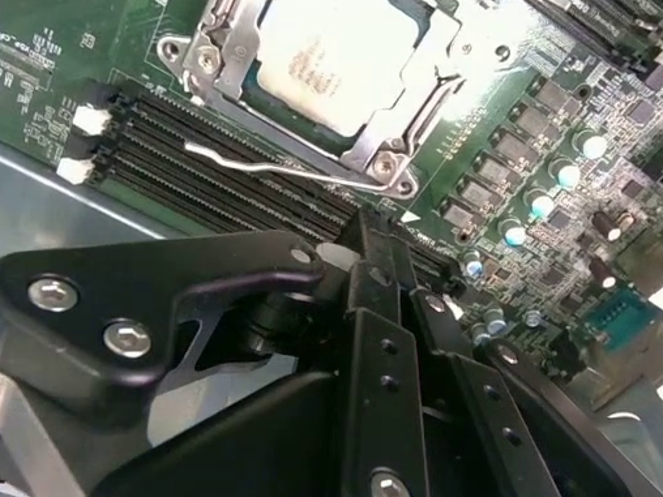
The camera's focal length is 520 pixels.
depth reading for the surface at [270, 188]	197 mm.
more remote of the surface at [227, 262] and the surface at [564, 48]	The surface at [564, 48].
direct distance the surface at [631, 433]–the surface at [289, 65]	177 mm.
3D distance between the surface at [270, 188] and the surface at [401, 1]	78 mm.
the surface at [392, 328] depth estimate	98 mm.
